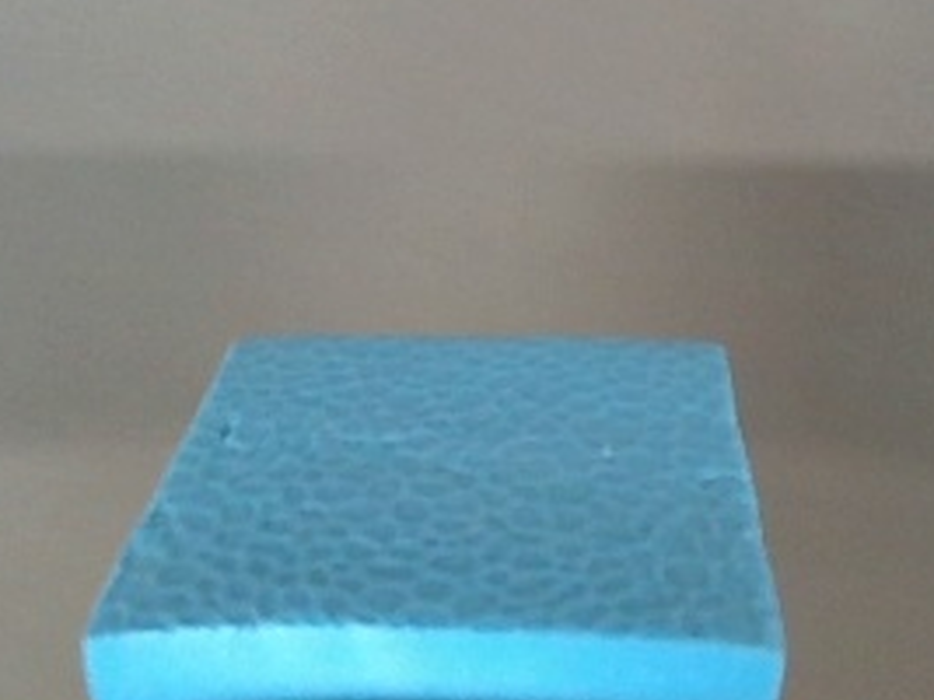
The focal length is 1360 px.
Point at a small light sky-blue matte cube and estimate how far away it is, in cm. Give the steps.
Location: (439, 638)
Edge pixels: (89, 680), (778, 680)
Size in pixels = 778 - 89 = 689 px
Actual size: about 6.3 cm
Depth = focal length * actual size / size in pixels = 1360 * 6.3 / 689 = 12.4 cm
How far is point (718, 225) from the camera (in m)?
0.294
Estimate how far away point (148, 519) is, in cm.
14.0
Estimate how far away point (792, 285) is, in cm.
29.7
